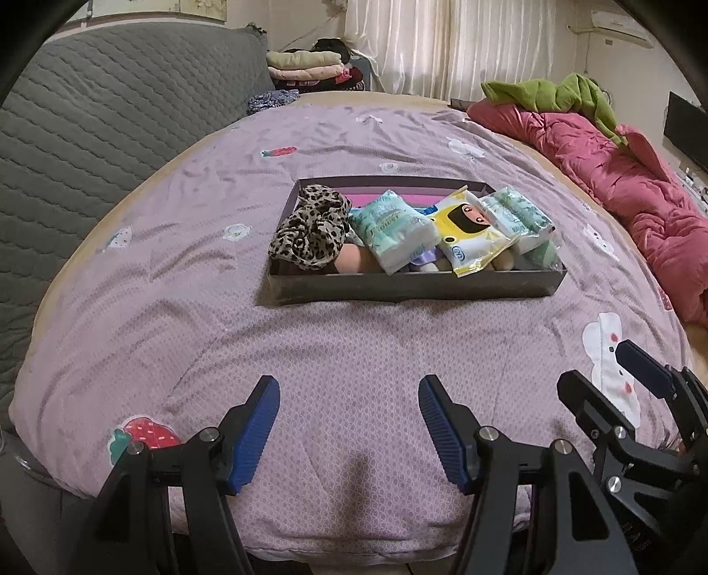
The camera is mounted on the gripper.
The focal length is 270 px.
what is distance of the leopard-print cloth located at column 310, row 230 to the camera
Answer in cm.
21.9 cm.
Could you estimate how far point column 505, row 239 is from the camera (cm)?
20.6 cm.
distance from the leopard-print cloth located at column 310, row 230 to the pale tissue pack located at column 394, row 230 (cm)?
7.0 cm.
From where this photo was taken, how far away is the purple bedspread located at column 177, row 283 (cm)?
26.0 cm.
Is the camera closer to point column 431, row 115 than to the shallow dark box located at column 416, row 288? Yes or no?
No.
